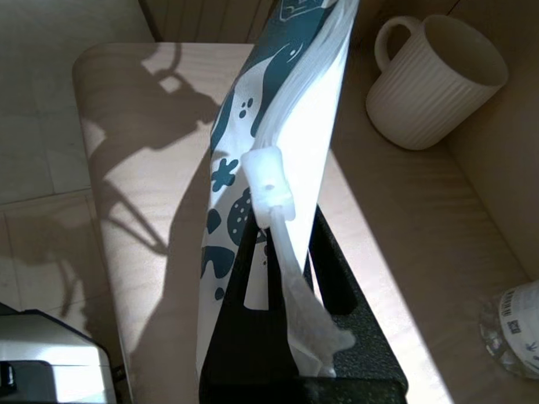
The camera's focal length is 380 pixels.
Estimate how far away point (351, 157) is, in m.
0.365
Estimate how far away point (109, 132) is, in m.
0.311
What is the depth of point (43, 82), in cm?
128.7
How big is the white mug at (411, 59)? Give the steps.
Actual span ~ 12.7 cm
Edges: (382, 25), (463, 120)
Span in the image = sqrt((463 - 382)**2 + (120 - 25)**2) = 125 px
